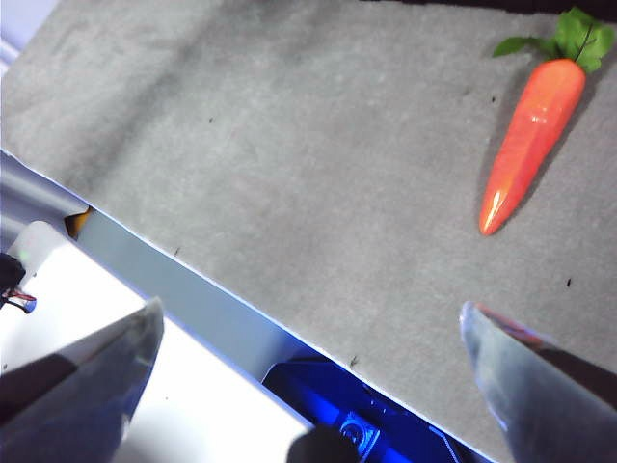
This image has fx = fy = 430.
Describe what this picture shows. A close view from a gripper shows an orange carrot with green leaves on a grey surface, with a white object and a dark blue object near the bottom edge and blurry gripper fingers on both sides.
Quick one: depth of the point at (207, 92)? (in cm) 51.5 cm from the camera.
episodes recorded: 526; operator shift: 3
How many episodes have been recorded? 526 episodes
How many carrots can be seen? There is one carrot.
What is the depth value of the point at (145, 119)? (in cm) The depth is 54.1 cm.
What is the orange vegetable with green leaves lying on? It is lying on a grey, cloth-like surface.
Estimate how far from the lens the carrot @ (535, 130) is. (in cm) The camera is 31.4 cm from the carrot @ (535, 130).
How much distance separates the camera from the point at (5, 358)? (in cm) 48.0 cm.
